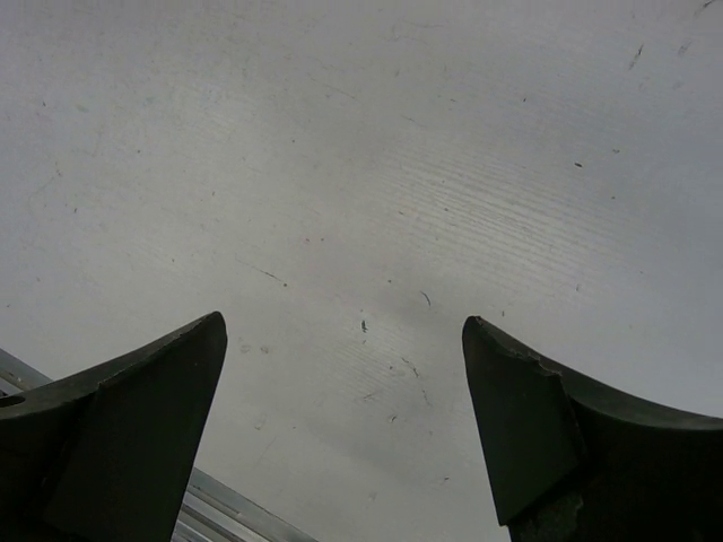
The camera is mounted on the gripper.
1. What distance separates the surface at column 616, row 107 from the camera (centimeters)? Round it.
I'd say 26 centimetres.
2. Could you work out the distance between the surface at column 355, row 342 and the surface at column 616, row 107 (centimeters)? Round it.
The distance is about 21 centimetres.
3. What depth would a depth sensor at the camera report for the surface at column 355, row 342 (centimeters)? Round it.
Roughly 30 centimetres from the viewpoint.
